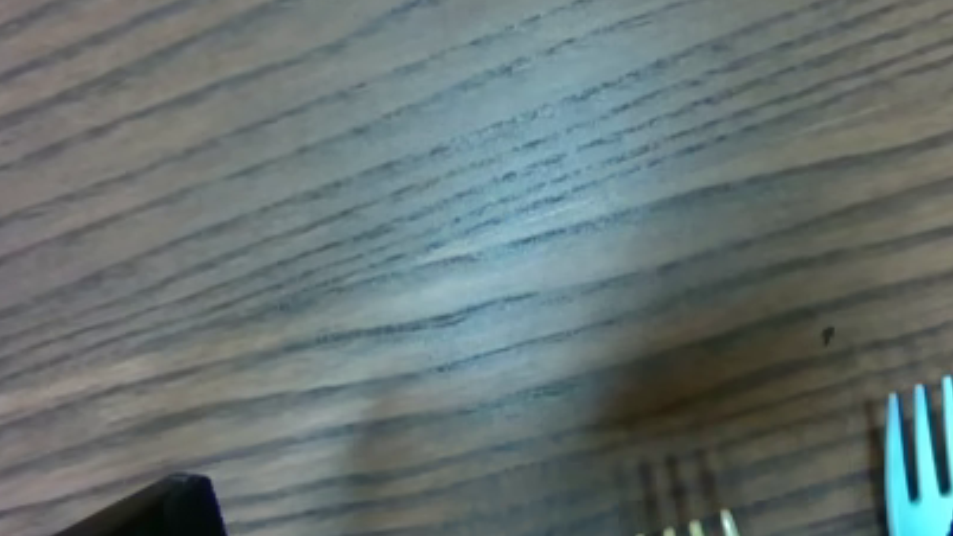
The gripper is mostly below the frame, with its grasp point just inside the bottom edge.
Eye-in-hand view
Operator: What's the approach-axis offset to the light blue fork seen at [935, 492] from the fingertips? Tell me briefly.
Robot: Approx. 3.7 cm.
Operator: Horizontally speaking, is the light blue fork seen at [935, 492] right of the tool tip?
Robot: yes
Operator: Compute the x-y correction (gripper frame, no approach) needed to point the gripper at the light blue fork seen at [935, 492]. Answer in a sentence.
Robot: Move the gripper 6.6 cm to the right and 2.9 cm down.
